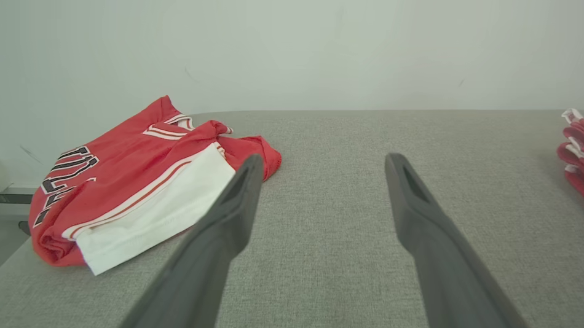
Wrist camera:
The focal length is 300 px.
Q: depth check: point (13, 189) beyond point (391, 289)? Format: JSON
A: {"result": true}
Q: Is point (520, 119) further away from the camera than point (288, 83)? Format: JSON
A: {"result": false}
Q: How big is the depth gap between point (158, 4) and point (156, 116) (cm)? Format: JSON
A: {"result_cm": 11.3}
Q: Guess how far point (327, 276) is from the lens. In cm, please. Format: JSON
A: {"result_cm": 22.3}
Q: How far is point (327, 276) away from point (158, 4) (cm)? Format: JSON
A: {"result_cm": 61.6}
